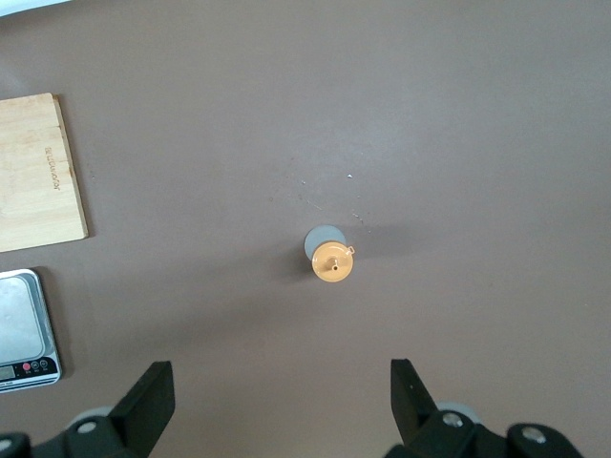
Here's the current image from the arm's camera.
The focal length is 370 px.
What distance separates the bottle at pixel column 331, row 260 from the camera, in millimeters?
478 mm
Estimate the distance that separates the bottle at pixel column 331, row 260 and point column 583, row 194. (Unit: millimeters)
484 mm
Could you estimate how far point column 247, row 203 is from the camera, in millimeters?
628 mm
